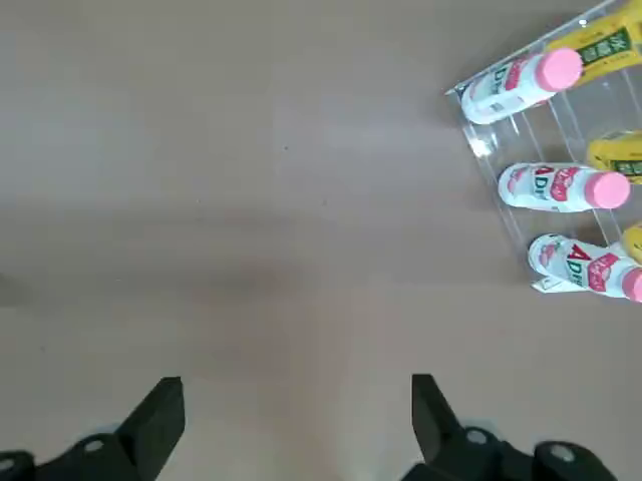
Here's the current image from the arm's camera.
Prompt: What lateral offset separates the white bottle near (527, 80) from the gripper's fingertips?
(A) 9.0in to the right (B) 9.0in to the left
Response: A

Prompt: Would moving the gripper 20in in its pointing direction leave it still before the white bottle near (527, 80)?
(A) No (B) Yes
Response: A

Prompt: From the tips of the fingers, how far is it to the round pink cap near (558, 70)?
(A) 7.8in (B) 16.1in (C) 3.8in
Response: B

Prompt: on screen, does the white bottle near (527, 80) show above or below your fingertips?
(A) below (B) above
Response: B

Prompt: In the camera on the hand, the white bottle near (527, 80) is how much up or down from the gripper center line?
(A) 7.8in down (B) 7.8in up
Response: B

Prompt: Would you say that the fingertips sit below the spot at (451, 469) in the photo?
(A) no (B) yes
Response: A

